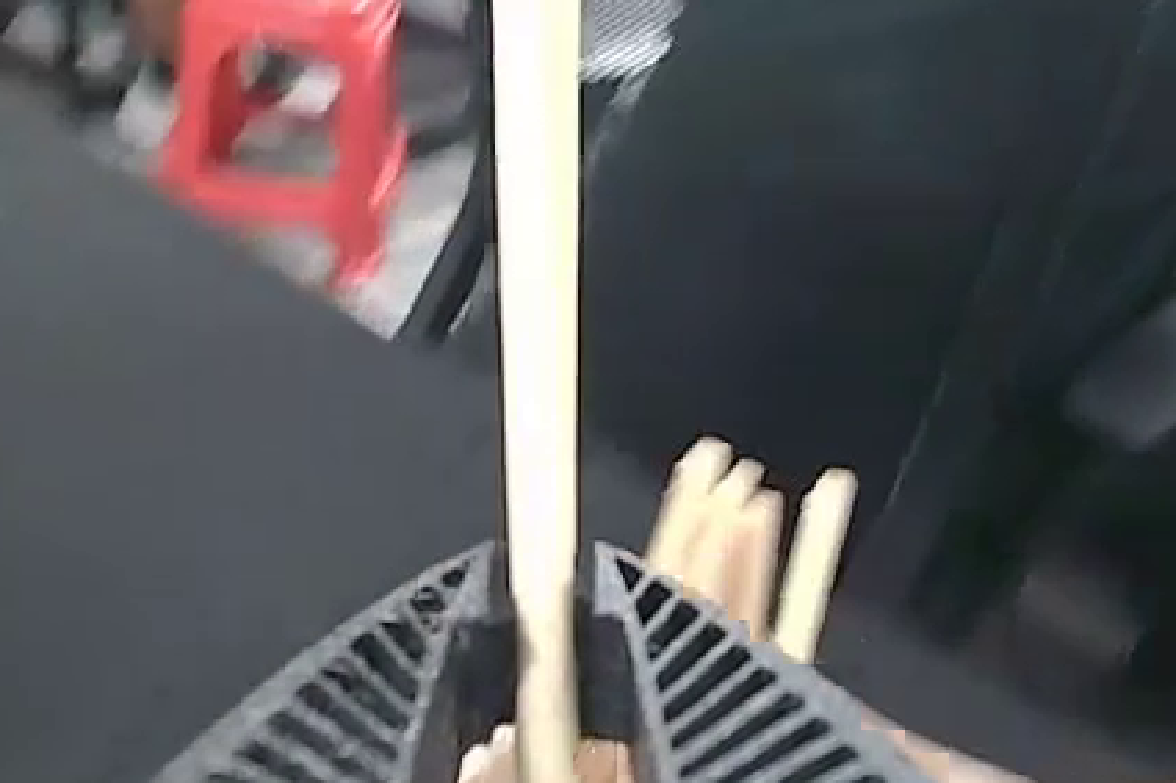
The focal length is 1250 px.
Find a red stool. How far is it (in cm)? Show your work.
Location: (341, 29)
Opposite edges: (179, 85), (396, 115)
Size in pixels = √((396 - 179)² + (115 - 85)²) = 219 px
True size ≈ 28.0 cm
Distance from the camera = focal length × true size / size in pixels = 1250 × 28.0 / 219 = 159.8 cm
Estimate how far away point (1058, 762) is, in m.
0.395
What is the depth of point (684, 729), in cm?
10.3
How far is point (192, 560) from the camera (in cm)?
38.0
